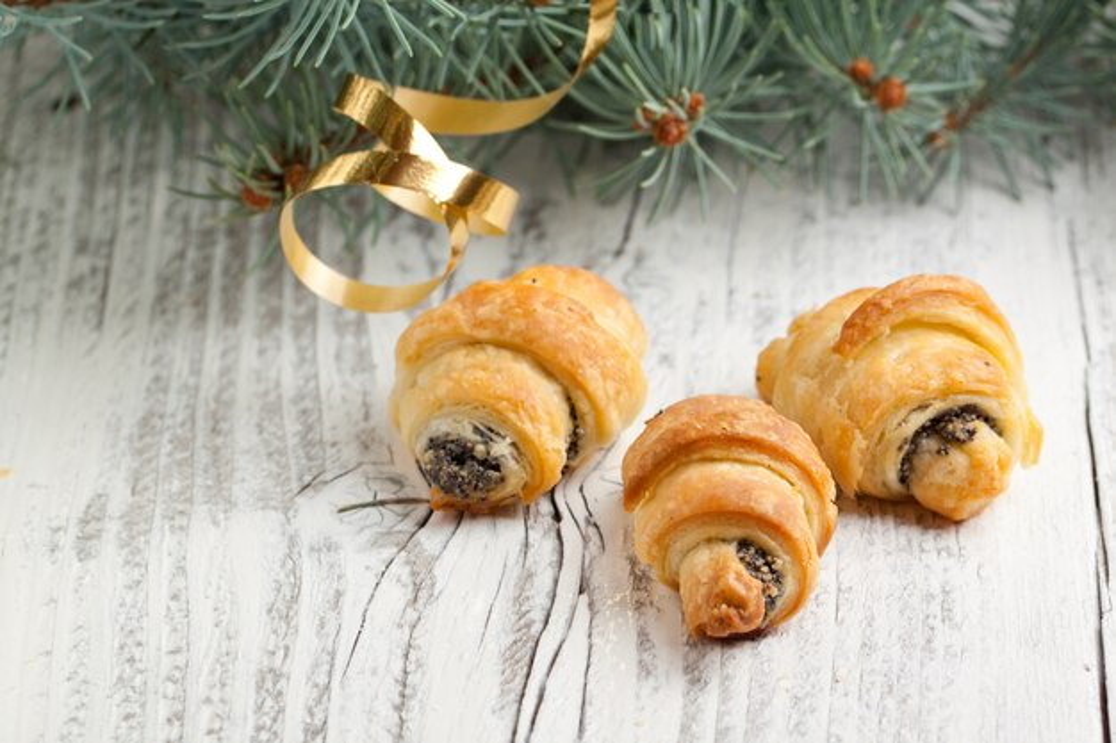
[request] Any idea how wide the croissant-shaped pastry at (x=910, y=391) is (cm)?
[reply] 4.6cm
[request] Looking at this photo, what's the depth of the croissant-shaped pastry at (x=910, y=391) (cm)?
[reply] 46.7cm
